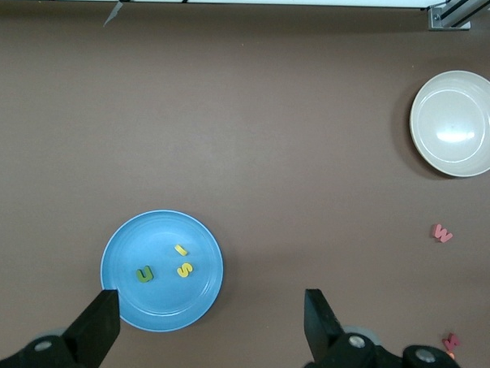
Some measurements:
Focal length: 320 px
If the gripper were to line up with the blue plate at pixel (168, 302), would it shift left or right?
left
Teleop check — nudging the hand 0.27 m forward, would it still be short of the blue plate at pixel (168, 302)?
Yes.
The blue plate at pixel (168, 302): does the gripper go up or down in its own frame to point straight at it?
Down.
